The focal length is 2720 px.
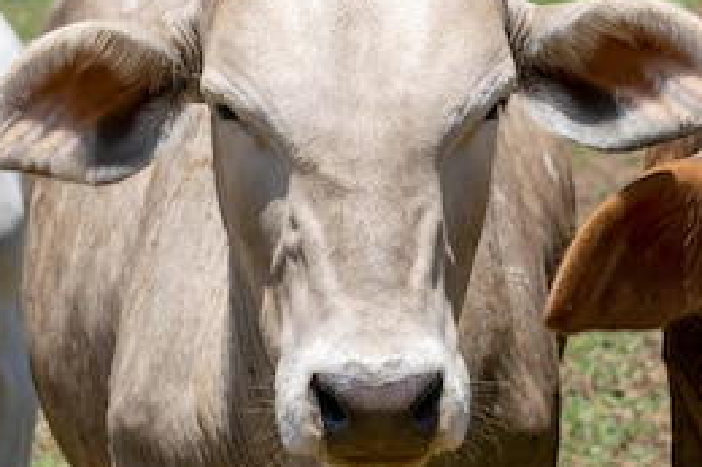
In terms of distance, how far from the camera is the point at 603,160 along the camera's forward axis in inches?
462

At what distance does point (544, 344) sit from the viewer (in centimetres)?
452

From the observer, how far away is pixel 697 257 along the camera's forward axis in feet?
14.3

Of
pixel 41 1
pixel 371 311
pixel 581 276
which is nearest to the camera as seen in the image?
pixel 371 311

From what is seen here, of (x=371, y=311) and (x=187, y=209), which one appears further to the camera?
(x=187, y=209)

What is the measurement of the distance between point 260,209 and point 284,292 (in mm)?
141

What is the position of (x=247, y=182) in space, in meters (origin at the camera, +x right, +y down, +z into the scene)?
(-0.14, -0.07, 3.74)

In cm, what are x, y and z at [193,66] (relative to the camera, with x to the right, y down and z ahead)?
(-23, -25, 398)

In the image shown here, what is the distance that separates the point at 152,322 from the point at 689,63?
101 cm

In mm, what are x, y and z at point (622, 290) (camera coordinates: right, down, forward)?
(435, 91, 4362)

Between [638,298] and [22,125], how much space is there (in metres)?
1.07

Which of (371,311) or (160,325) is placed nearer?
(371,311)

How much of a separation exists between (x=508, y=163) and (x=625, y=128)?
777 mm

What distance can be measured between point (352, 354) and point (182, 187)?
1180mm

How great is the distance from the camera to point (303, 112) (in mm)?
3626

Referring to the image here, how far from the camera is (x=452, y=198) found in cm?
374

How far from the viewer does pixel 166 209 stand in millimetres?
4573

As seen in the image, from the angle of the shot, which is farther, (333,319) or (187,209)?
(187,209)

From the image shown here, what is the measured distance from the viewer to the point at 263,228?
3.74 m

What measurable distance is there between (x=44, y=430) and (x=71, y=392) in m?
4.28

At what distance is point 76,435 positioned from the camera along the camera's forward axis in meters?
5.12

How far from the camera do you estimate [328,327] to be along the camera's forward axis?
138 inches

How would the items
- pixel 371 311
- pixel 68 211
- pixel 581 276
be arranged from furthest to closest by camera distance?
pixel 68 211 > pixel 581 276 > pixel 371 311
